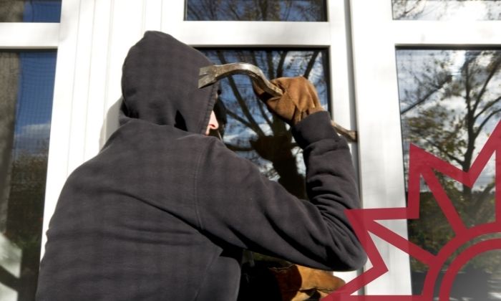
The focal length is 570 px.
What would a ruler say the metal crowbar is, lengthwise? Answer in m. roughly 0.41 metres
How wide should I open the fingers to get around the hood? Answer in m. roughly 0.25 metres
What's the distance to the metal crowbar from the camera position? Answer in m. roughly 1.46 metres
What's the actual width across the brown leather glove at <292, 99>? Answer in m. roughly 0.12 metres
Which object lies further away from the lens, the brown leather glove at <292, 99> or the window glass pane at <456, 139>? the window glass pane
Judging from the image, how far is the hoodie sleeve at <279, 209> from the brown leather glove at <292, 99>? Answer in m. roughly 0.34 metres
